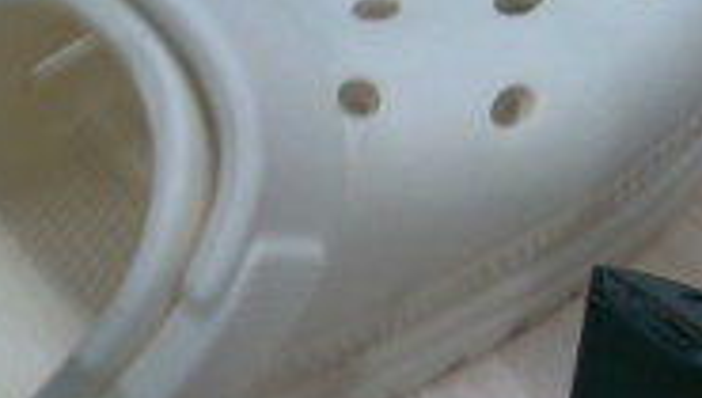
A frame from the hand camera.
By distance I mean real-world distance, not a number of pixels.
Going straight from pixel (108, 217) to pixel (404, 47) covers 9.1 cm.
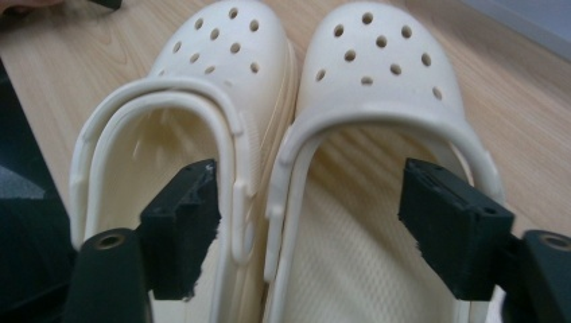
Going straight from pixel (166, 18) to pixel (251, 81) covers 20.7 cm.
